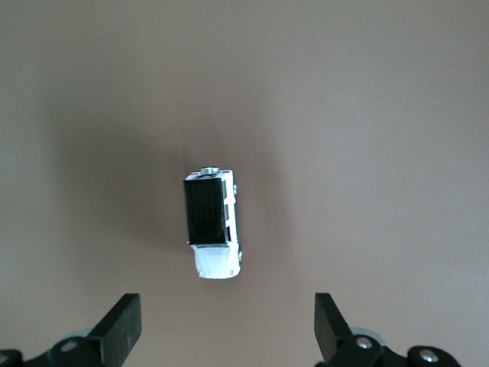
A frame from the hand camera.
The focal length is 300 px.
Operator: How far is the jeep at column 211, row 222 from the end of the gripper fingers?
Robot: Around 152 millimeters
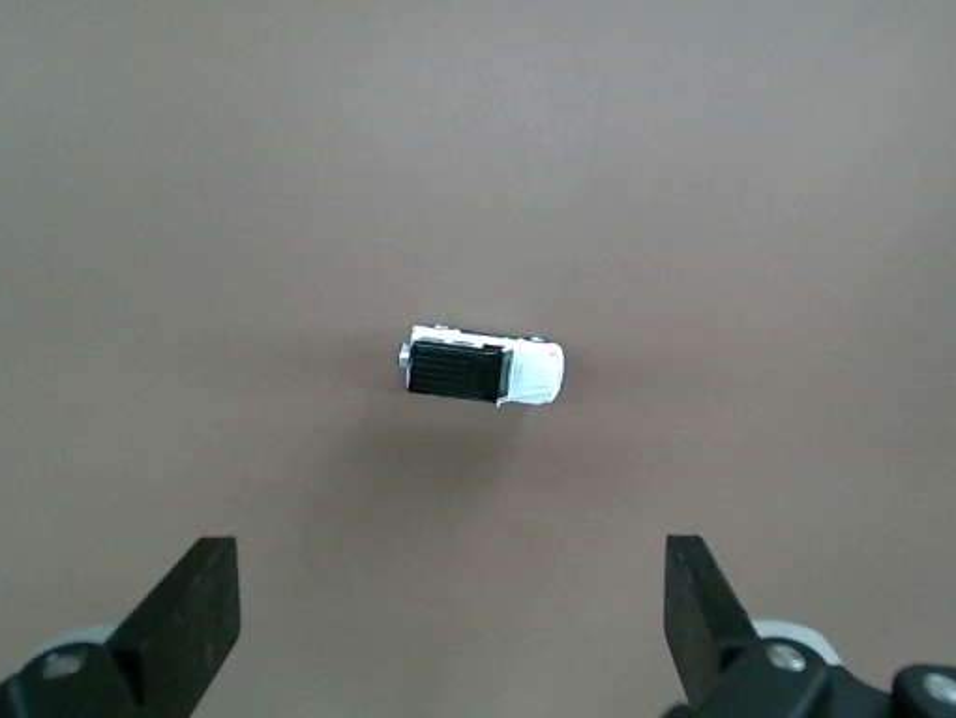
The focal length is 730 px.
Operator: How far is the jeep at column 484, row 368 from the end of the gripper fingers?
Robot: Around 399 millimeters
